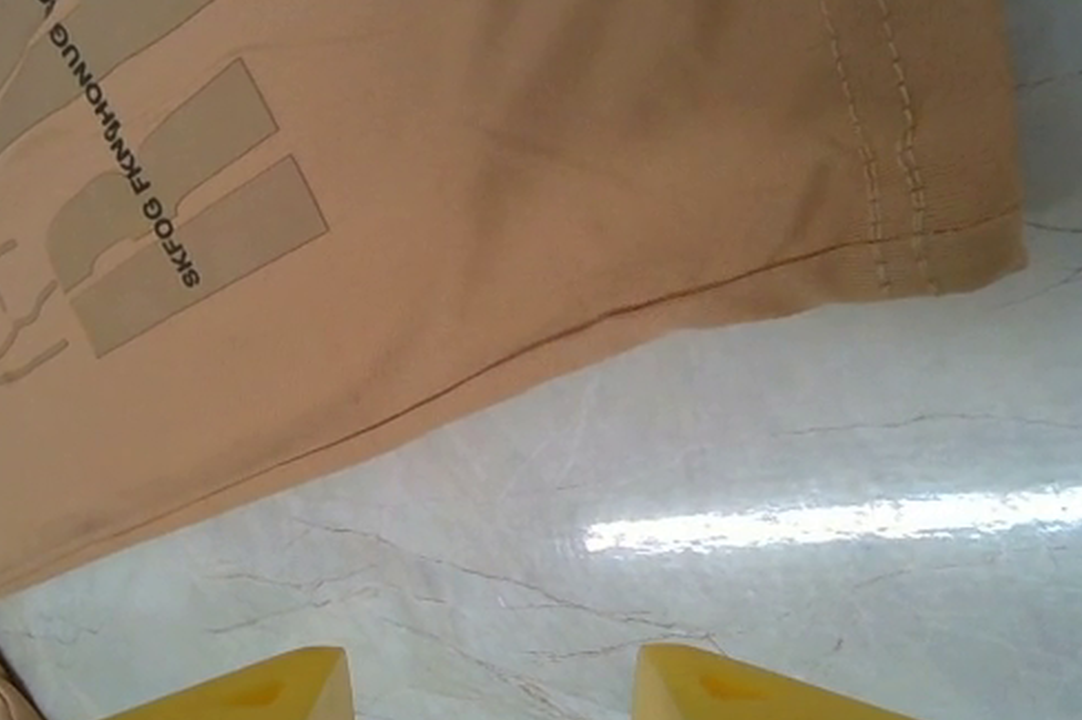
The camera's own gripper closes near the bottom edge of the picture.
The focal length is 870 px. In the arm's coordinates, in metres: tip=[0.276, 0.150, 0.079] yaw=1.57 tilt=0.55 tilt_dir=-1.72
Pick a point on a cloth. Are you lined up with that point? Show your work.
Cloth: at (364, 127)
Spot straight below the gripper: (699, 434)
Gap right in the picture ≈ -0.066 m
Gap up in the picture ≈ 0.048 m
Picture right, in the arm's axes = (cos(yaw), sin(yaw)) = (cos(1.57), sin(1.57)) = (0.001, 1.000)
Picture up, in the arm's axes = (-sin(yaw), cos(yaw)) = (-1.000, 0.001)
Move = gap right × picture right + gap up × picture up = -0.066 × (0.001, 1.000) + 0.048 × (-1.000, 0.001) = (-0.048, -0.066) m
Target = tip + move = (0.276, 0.150) + (-0.048, -0.066) = (0.228, 0.084) m
Length of the move = √((-0.048)² + (-0.066)²) = 0.082 m
Lined up (within 0.02 m)? 0.082 ≥ 0.02, so no
